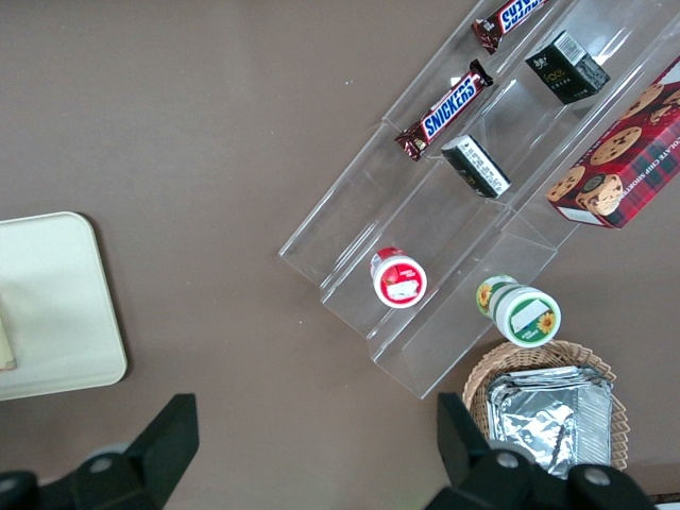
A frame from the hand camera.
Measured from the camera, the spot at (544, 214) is 20 inches away.
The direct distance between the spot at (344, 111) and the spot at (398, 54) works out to 4 inches.
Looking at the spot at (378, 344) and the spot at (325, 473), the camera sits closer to the spot at (378, 344).
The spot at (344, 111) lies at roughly 22 inches from the camera.
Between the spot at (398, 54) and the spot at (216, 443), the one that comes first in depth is the spot at (398, 54).
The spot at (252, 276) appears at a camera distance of 24 inches.
